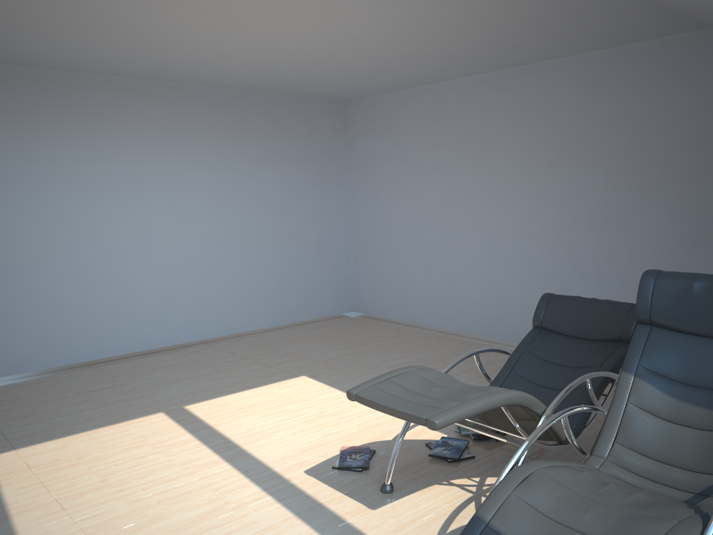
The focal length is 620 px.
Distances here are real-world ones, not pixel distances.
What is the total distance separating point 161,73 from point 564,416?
17.1ft

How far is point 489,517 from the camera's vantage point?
231 centimetres

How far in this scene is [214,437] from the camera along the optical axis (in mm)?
4350

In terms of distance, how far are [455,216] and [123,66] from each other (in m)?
3.82

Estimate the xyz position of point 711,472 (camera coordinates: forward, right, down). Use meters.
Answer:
(2.62, 1.51, 0.87)

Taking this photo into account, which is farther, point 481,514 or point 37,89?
point 37,89

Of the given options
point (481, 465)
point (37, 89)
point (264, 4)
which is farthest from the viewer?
point (37, 89)

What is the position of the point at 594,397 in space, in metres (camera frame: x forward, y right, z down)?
(3.42, 1.32, 0.72)

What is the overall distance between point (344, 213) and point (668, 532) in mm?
6721

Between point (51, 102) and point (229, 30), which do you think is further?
point (51, 102)

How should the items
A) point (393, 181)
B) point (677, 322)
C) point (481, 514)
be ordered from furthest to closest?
point (393, 181)
point (677, 322)
point (481, 514)

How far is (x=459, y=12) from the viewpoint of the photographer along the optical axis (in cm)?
436

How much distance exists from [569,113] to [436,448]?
11.9 ft

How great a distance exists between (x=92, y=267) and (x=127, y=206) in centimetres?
73

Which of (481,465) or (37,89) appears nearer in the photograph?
(481,465)

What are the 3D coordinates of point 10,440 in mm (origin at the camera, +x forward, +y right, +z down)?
(4390, -2458, 1230)

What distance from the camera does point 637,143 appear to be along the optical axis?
549 centimetres

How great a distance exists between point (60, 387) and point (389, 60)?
430 centimetres

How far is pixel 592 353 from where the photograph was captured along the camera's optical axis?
386 centimetres

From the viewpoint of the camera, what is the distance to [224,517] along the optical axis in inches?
129

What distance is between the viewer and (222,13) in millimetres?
4254

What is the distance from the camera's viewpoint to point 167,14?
426 cm

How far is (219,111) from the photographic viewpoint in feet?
23.4
